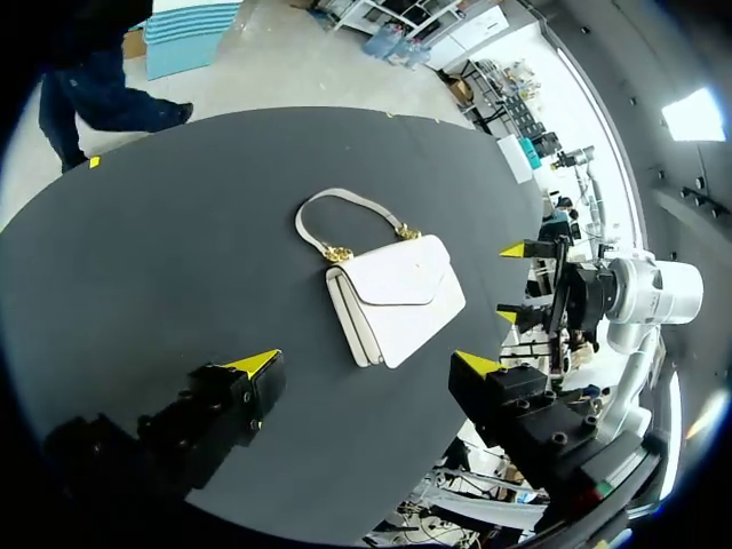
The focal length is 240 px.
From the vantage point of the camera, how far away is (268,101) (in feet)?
3.929

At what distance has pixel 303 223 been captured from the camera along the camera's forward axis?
30.1cm

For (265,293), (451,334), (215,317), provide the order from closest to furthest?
(215,317) < (265,293) < (451,334)

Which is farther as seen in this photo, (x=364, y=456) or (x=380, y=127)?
(x=380, y=127)

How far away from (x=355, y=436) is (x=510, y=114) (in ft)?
19.154

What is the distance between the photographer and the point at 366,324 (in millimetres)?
260

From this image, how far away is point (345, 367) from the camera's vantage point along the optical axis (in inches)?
11.62

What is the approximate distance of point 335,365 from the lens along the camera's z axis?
28.8 centimetres

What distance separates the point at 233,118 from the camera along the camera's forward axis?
0.846ft

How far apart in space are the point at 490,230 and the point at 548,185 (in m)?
5.259

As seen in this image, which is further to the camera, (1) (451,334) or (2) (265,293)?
(1) (451,334)

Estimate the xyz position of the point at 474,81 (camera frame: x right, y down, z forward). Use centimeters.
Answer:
(242.4, -426.4, 375.8)

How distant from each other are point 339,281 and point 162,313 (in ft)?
0.671

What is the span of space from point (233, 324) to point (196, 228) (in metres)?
0.114

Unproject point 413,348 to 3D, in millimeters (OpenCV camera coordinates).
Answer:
(60, 95, 289)

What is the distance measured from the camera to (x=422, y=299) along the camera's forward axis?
0.318 metres

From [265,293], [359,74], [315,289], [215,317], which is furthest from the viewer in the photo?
[359,74]

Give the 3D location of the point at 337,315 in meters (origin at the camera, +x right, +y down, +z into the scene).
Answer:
(-0.036, 0.055, 0.305)

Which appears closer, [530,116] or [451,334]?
[451,334]

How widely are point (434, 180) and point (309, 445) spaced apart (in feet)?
1.863

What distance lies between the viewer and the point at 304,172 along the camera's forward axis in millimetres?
316

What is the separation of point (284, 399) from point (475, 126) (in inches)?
219.42

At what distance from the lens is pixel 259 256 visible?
0.843ft
